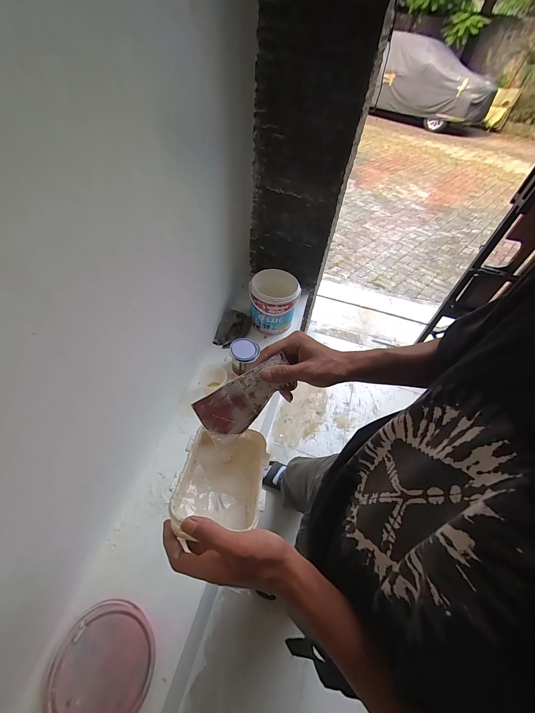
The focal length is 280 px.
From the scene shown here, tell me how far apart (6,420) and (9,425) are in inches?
0.67

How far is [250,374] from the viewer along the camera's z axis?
0.343 metres

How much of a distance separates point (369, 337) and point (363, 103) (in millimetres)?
1389

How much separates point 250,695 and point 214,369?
1079 mm

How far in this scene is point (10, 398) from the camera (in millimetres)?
735

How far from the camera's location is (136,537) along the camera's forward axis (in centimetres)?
68.5

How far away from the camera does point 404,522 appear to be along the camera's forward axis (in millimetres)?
245

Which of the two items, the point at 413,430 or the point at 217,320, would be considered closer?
the point at 413,430

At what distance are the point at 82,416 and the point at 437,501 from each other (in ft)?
2.874

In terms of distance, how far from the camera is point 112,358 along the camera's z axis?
86.7 centimetres

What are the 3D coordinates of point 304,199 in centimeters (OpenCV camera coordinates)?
(13.4, -57.3, 100.1)

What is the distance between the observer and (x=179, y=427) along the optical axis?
860mm

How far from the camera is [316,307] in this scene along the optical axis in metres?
2.202

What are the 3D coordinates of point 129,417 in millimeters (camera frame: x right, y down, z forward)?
(-413, 180, 829)

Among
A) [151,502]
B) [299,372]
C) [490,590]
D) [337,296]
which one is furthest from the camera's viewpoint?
[337,296]

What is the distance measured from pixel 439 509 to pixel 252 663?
1231 millimetres

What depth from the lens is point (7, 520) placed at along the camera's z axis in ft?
2.137

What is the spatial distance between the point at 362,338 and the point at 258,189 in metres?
1.289

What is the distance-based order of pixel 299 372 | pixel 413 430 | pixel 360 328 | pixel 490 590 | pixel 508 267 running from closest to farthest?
pixel 490 590 → pixel 413 430 → pixel 299 372 → pixel 508 267 → pixel 360 328

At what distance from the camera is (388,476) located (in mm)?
281

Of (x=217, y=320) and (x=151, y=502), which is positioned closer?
(x=151, y=502)

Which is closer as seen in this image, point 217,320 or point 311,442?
point 217,320

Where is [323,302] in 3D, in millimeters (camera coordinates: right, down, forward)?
(455, -447, 2283)
